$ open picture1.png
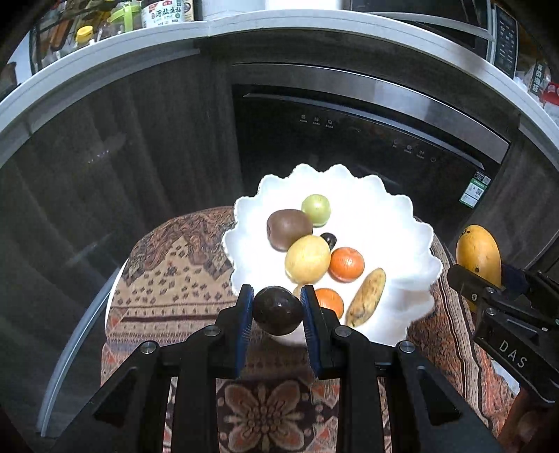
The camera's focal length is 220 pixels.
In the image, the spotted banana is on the right.
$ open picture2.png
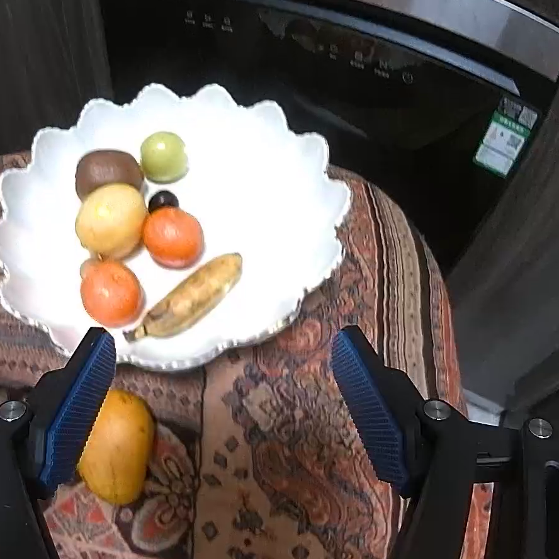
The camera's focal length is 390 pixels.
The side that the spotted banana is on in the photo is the left.
